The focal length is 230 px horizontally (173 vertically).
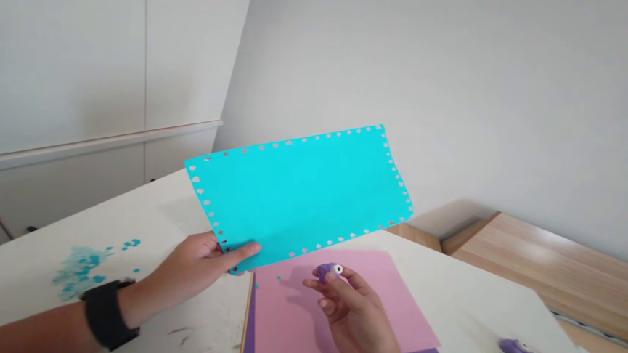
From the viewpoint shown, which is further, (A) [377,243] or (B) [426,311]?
(A) [377,243]

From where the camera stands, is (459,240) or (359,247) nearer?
(359,247)

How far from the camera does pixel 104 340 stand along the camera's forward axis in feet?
0.644

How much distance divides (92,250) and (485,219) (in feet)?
4.216

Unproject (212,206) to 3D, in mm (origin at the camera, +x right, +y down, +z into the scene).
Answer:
(-121, 48, 266)

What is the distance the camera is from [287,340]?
28.6 centimetres

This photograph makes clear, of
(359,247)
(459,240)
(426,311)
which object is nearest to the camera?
(426,311)

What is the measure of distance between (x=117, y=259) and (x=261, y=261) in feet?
0.681

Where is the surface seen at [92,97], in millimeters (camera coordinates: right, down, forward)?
(-506, -237, 511)

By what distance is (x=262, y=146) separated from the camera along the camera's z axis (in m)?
0.284

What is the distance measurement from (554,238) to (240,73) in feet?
5.112

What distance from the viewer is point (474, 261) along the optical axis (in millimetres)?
1017

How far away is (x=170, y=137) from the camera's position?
0.804 metres

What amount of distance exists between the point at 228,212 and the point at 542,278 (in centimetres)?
146.5

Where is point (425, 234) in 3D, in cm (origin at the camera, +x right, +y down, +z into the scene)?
(58.9, 40.7, 120.0)

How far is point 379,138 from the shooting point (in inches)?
14.34

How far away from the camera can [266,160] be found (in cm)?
29.0

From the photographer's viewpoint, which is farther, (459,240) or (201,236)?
(459,240)

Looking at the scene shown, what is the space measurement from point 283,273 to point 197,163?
0.281m

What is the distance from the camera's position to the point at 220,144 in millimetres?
1105

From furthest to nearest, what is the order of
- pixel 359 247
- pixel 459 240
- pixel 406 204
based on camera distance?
pixel 459 240, pixel 359 247, pixel 406 204

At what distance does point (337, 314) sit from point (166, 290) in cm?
21.6

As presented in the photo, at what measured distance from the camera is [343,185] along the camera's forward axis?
1.099 ft
